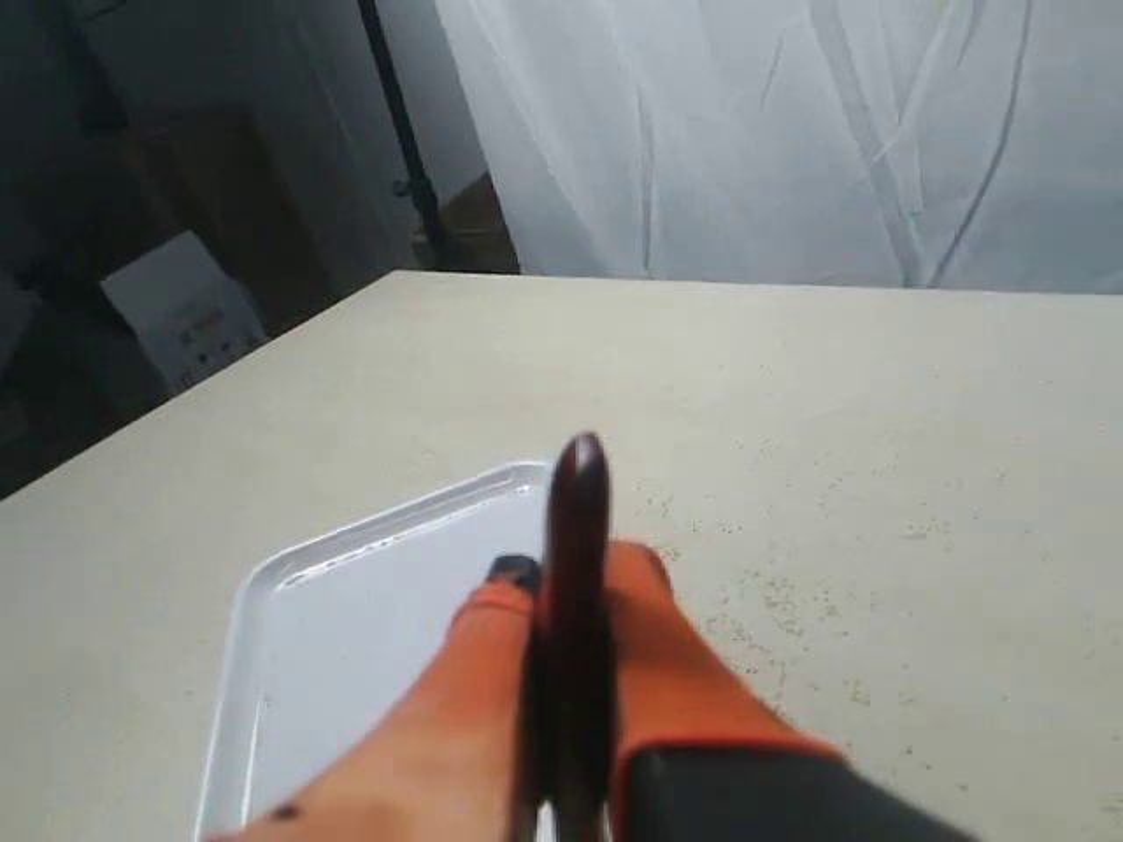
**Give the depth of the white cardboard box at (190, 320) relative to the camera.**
1.545m

